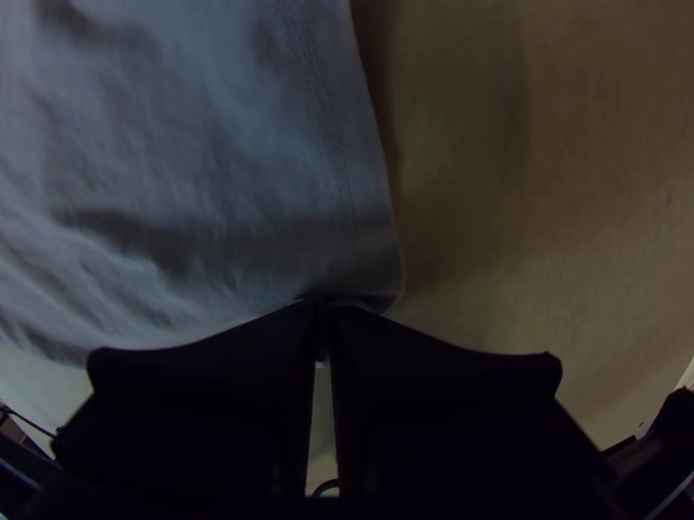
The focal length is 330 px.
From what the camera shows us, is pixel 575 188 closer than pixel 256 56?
No

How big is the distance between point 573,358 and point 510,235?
0.300 feet

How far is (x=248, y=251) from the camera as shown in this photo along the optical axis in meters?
0.102

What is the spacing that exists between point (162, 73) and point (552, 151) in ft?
0.414

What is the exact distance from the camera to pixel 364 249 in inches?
3.95

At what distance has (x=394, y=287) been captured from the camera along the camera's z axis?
112 millimetres

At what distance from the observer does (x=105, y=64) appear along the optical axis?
0.074m

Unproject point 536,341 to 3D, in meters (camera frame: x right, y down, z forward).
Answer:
(0.085, 0.039, 0.129)

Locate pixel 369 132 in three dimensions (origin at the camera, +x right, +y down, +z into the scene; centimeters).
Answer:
(0.7, -3.5, 8.8)

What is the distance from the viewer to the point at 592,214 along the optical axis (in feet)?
0.328

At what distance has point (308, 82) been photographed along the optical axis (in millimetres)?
79

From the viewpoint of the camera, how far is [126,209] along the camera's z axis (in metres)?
0.094

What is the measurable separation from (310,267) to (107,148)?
0.084 m

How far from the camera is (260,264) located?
0.104 meters

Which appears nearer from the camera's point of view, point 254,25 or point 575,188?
point 254,25

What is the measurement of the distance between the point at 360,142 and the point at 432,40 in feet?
0.121

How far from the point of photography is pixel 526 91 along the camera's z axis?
0.267ft

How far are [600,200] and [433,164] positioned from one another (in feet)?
0.234

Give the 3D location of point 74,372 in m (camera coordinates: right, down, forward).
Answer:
(-0.170, 0.080, 0.150)

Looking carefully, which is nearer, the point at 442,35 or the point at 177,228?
the point at 442,35

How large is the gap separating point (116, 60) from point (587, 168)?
16.7 centimetres
